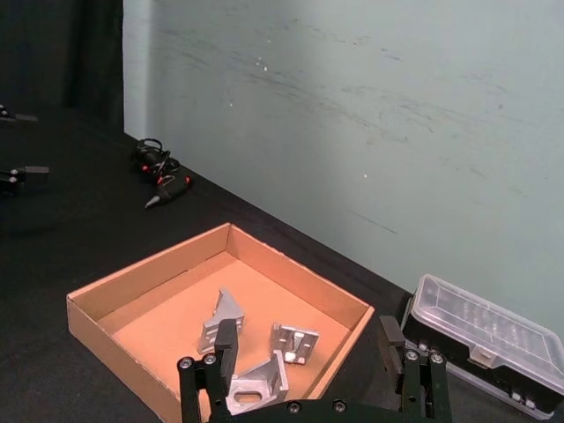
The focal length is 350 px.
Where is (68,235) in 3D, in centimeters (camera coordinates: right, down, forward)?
(-24.3, 2.7, 39.4)

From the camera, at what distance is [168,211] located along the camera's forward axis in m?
0.495

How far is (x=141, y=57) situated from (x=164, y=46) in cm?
10.0

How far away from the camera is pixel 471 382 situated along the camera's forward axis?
0.353 meters

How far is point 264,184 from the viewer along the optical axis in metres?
0.906

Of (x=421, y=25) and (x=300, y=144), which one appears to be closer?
(x=421, y=25)

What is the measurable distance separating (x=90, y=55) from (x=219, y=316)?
828 mm

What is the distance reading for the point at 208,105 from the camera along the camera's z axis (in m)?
0.945

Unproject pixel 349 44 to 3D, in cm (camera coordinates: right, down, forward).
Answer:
(13.6, -33.7, 69.1)

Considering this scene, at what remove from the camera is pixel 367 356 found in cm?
35.3

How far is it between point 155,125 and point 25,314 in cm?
89.4

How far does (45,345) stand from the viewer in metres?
0.274

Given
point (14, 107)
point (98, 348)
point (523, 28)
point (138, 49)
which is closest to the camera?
point (98, 348)

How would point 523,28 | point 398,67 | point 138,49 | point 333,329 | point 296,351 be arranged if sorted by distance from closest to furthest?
point 296,351
point 333,329
point 523,28
point 398,67
point 138,49

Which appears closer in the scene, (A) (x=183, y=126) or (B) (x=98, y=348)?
(B) (x=98, y=348)

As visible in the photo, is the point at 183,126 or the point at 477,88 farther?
the point at 183,126

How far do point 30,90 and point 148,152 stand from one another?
1.466 ft

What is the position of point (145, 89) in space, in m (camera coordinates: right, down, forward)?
(-0.422, -0.383, 1.074)

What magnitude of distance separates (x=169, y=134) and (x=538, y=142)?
0.923m

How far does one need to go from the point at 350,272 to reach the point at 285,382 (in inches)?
9.71

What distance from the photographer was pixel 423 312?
1.169ft

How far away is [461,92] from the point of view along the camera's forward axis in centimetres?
60.4

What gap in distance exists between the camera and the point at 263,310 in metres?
0.369
